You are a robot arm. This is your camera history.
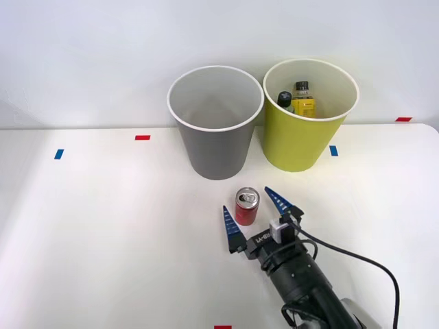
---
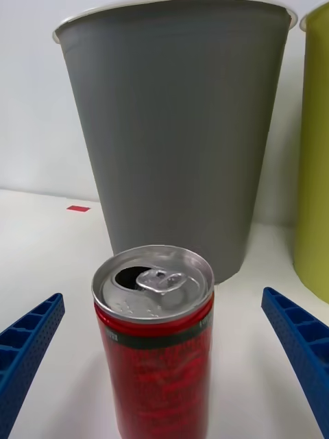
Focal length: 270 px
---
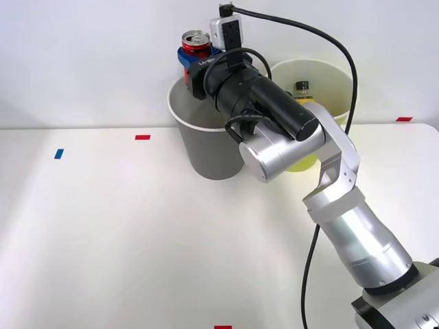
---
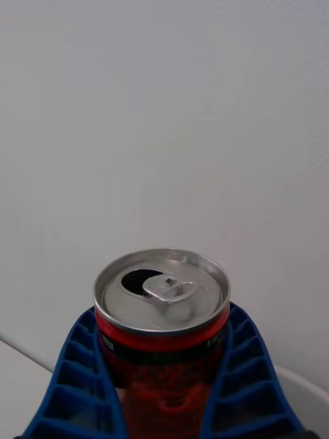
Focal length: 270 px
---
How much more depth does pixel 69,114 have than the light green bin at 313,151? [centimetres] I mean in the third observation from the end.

around 25.9 cm

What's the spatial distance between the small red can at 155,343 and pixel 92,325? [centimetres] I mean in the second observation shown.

around 15.4 cm

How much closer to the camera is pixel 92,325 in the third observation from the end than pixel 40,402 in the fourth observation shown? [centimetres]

19.1 cm

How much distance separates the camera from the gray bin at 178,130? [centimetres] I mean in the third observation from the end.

around 19.1 cm

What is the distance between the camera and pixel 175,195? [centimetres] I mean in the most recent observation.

around 23.0 cm

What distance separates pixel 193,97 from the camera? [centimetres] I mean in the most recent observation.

around 19.4 cm

